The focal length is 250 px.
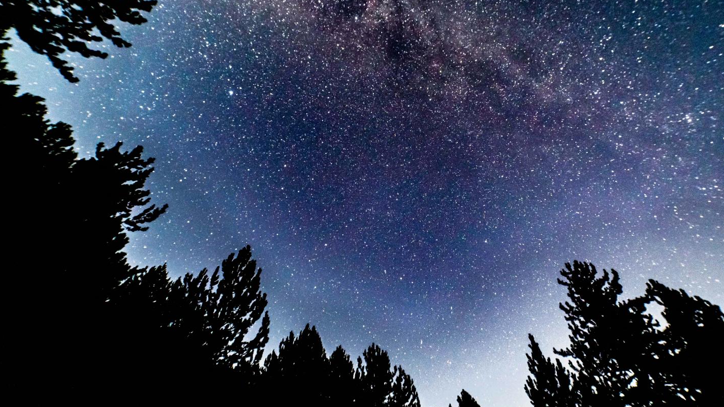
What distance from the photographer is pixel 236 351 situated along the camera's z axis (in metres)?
9.91

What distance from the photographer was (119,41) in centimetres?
412

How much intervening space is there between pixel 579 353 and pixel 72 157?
16912mm

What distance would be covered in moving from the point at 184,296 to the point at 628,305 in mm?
17156

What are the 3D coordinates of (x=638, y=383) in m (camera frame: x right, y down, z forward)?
(9.60, 6.17, 7.84)

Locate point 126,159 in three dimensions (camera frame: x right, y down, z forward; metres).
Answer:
(-5.24, -1.02, 6.04)

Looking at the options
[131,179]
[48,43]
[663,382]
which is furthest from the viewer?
[663,382]

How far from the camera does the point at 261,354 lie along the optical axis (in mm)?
10473

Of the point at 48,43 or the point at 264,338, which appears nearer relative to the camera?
the point at 48,43

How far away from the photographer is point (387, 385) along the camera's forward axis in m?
20.4

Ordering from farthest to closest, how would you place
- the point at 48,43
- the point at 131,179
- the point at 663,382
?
the point at 663,382, the point at 131,179, the point at 48,43

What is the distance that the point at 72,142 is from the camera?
6105 millimetres

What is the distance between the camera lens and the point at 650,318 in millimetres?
8415

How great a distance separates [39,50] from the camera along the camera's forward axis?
383 cm

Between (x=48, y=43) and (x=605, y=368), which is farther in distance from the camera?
(x=605, y=368)

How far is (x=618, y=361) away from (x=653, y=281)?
3.16 meters

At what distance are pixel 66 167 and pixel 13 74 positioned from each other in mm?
2004

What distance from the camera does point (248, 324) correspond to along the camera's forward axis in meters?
10.6

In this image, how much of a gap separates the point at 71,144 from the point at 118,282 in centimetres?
327

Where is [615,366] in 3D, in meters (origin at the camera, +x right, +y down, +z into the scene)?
(9.34, 5.90, 8.39)

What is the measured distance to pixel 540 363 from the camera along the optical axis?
13590mm

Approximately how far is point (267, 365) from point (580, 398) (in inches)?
639

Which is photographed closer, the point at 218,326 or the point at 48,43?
the point at 48,43
